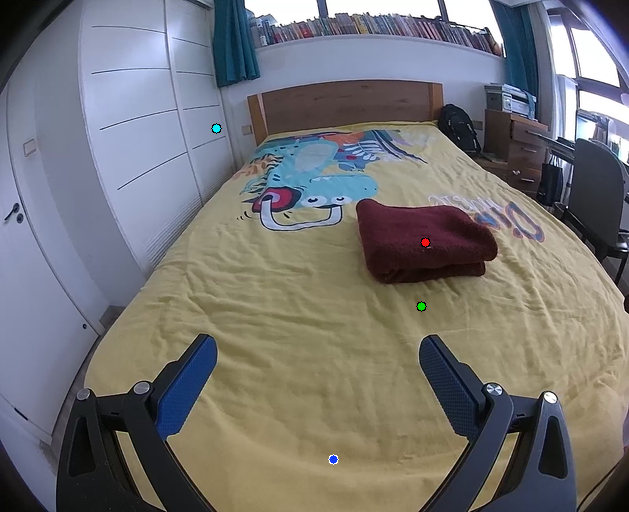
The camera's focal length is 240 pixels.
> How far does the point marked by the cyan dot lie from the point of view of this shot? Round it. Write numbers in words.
One hundred fifty-seven centimetres.
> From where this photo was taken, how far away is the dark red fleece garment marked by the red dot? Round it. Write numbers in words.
Thirty-eight centimetres.
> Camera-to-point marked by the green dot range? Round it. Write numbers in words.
Thirty-seven centimetres.
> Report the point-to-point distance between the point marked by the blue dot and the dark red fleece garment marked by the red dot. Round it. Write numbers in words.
Thirty-six centimetres.
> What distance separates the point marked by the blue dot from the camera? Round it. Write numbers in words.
Twenty-one centimetres.
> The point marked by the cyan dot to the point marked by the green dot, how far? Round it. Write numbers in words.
One hundred ninety-three centimetres.
